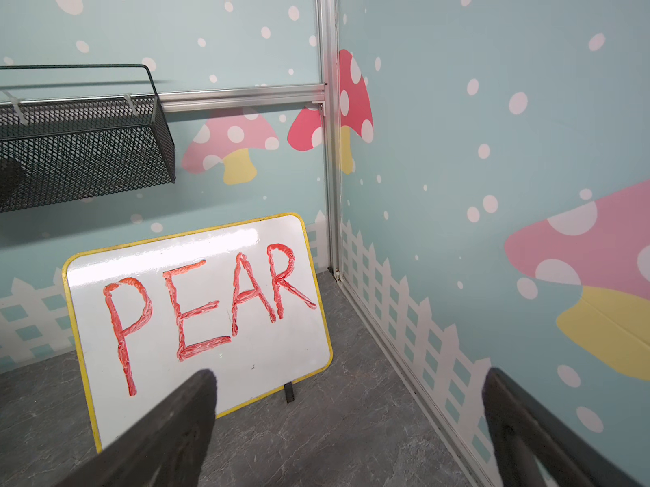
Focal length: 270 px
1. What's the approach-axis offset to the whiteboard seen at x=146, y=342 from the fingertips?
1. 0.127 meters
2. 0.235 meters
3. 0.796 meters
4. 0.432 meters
2
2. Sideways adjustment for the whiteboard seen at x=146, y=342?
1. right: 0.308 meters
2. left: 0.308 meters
2
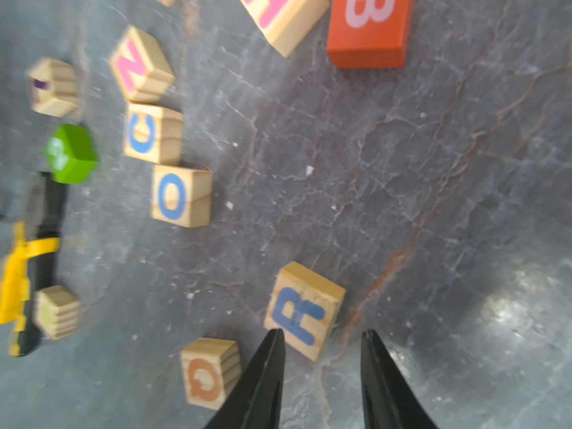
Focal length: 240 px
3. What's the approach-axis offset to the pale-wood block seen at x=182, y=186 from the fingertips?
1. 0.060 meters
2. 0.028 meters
1
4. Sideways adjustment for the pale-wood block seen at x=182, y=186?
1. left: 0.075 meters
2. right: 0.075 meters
1
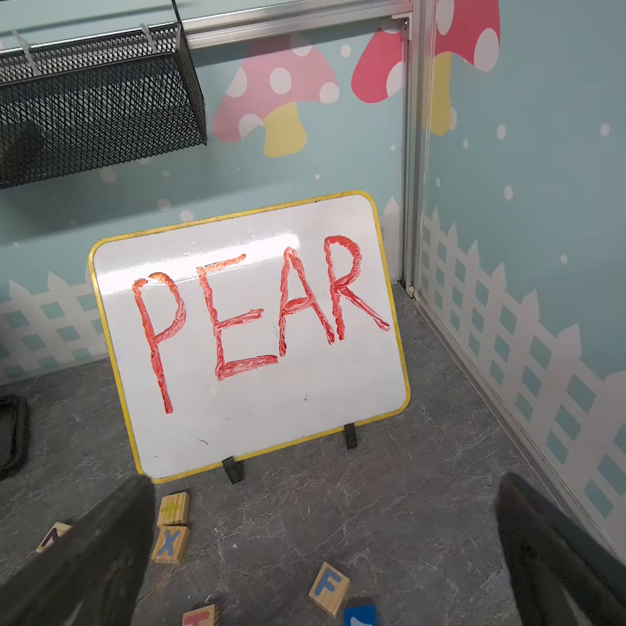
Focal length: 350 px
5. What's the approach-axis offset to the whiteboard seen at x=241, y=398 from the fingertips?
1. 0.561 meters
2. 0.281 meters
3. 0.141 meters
2
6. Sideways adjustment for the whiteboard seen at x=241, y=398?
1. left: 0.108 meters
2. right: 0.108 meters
1
